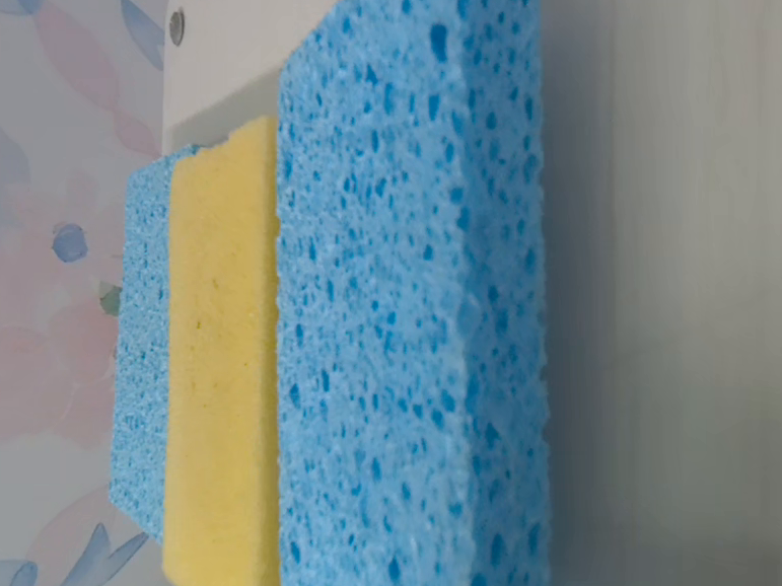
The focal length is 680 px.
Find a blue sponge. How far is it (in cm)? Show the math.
Position in the image: (138, 450)
Edge pixels: (130, 517), (161, 158)
Size in the image = sqrt((161 - 130)^2 + (517 - 158)^2) = 360 px
Real size ≈ 12.3 cm
Distance from the camera = focal length * real size / size in the image = 680 * 12.3 / 360 = 23.2 cm
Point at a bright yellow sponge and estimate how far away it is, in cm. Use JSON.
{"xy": [219, 480], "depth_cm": 17.5}
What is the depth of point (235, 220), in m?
0.170
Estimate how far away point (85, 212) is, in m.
0.585
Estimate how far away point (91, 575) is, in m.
0.612
